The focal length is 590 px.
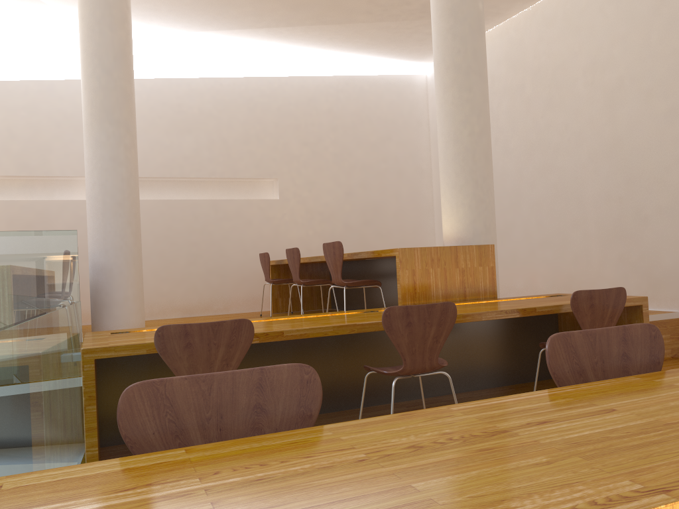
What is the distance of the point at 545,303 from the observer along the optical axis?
3.48 m

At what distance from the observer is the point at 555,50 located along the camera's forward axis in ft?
19.5

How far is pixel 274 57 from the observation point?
24.7 ft

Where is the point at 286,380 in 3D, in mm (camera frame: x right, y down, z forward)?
(-106, 253, 1178)

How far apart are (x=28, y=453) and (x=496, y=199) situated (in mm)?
6004

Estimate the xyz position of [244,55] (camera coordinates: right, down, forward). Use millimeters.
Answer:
(-1193, -2498, 7372)

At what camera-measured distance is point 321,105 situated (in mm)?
7609

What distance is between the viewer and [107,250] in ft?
15.8

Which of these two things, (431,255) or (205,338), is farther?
(431,255)

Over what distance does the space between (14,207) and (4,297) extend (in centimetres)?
382

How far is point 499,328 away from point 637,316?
2.82 feet

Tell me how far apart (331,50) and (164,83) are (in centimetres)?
209

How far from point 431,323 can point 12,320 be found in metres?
2.08

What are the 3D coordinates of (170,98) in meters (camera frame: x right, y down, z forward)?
(-1.98, -1.83, 6.89)

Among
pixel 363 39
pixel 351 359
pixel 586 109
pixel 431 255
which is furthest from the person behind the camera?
pixel 363 39

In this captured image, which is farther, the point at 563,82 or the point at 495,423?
the point at 563,82

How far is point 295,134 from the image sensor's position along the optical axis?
746 centimetres

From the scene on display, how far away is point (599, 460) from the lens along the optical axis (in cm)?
81

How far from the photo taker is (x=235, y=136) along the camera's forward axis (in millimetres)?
7173

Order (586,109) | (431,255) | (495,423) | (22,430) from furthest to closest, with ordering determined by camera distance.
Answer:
(586,109) > (431,255) > (22,430) > (495,423)

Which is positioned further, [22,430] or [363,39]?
[363,39]

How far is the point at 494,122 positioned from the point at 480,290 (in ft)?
11.3

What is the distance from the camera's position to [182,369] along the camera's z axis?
7.49 ft
